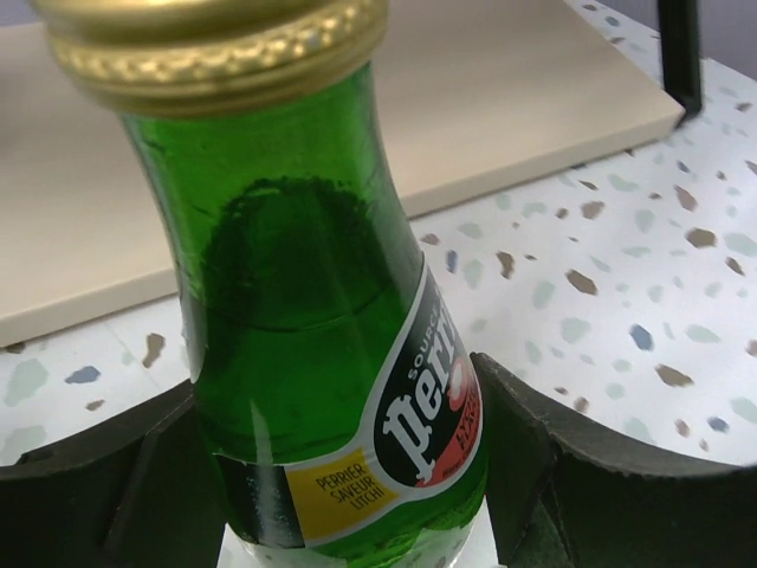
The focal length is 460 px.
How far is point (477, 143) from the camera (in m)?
0.299
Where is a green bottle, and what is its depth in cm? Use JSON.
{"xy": [337, 395], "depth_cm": 6.6}
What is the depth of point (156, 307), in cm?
25.6
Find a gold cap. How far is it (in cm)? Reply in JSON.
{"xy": [159, 58], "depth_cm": 4.5}
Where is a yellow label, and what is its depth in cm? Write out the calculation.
Position in the image: (337, 494)
Opposite edges: (295, 507), (379, 482)
Span in the image = √((379 − 295)² + (507 − 482)²) = 88 px
Actual span ≈ 1.4 cm
Depth = focal length × actual span ÷ span in the image = 460 × 1.4 ÷ 88 = 7.3 cm
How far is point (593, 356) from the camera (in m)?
0.258
